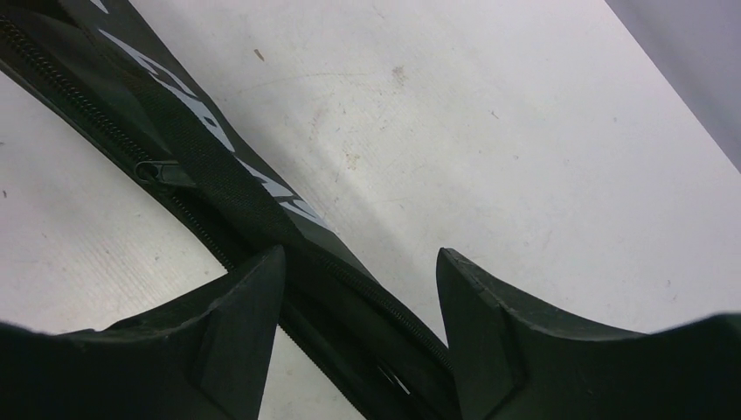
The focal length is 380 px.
Give the distance from the end effector fingertips to the zipper slider at pixel x=162, y=172. Reply in plain English.
Answer: 7.9 cm in a straight line.
